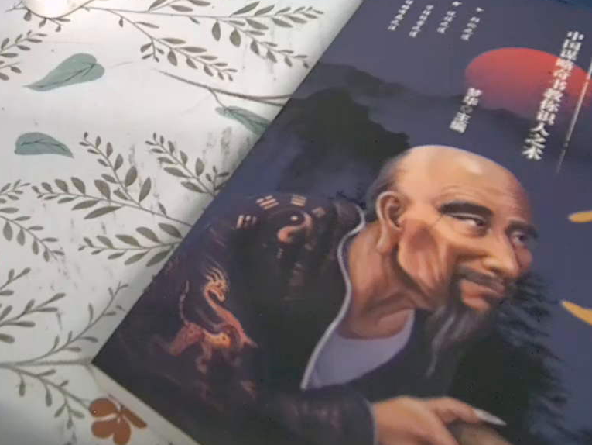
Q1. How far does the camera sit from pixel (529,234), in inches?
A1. I'd say 6.7 in.

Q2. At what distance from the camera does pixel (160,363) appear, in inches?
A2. The depth is 5.0 in.

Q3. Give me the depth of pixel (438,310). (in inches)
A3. The depth is 6.0 in.

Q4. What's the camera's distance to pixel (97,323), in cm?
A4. About 14.3 cm.

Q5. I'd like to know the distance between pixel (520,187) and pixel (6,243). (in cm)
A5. My estimate is 15.7 cm.

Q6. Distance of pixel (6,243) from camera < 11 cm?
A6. No.

